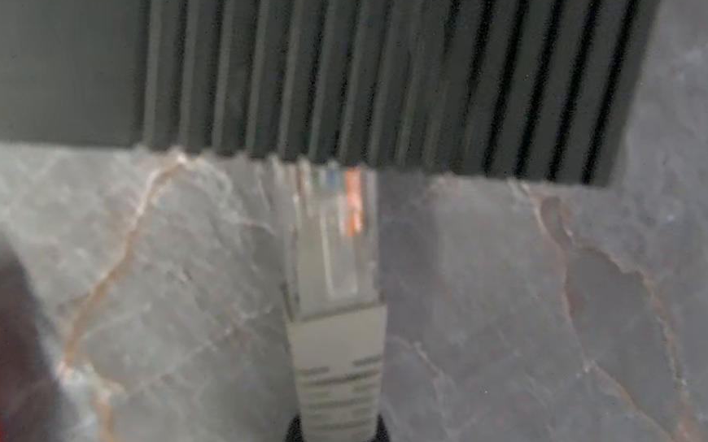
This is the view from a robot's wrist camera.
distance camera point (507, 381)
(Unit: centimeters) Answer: 11.1 cm.
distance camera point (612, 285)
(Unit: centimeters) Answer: 10.8 cm.
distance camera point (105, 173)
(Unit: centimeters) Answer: 7.4 cm.
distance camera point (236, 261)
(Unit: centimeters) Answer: 8.5 cm.
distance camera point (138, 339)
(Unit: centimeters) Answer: 8.6 cm.
